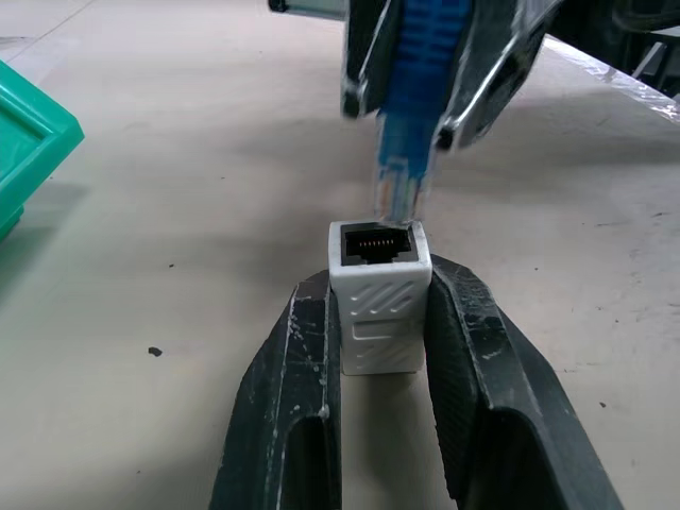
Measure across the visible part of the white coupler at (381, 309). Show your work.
Real span: about 3.5 cm
Edges: (379, 221), (384, 373)
Span in the image = sqrt((384 - 379)^2 + (373 - 221)^2) = 152 px
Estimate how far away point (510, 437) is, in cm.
5.8
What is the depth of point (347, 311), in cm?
8.7
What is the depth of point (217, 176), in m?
0.165
